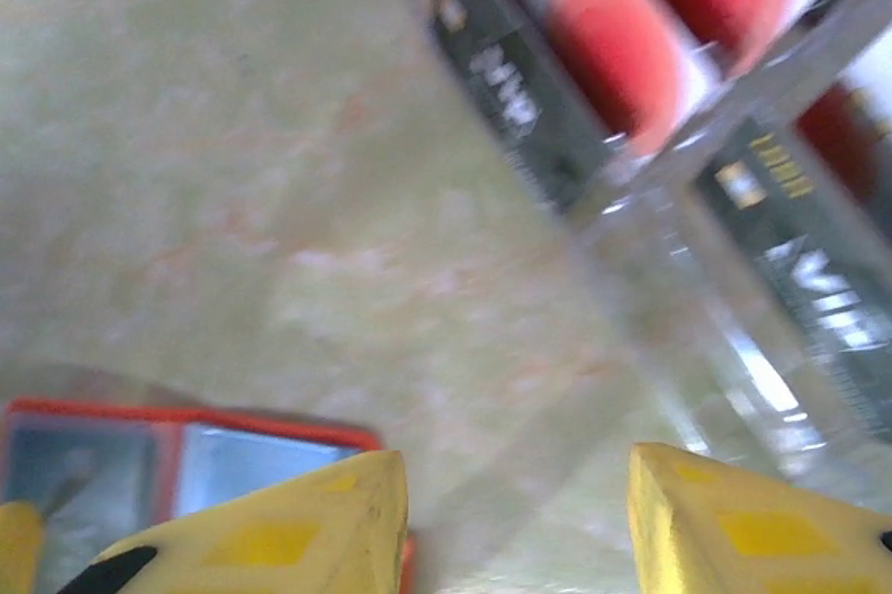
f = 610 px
- in-plane offset from the gripper's centerline to the credit cards @ (626, 35) (mm): right by 28 and up by 55
- the credit cards @ (626, 35) approach depth from the jaw tips (mm): 89
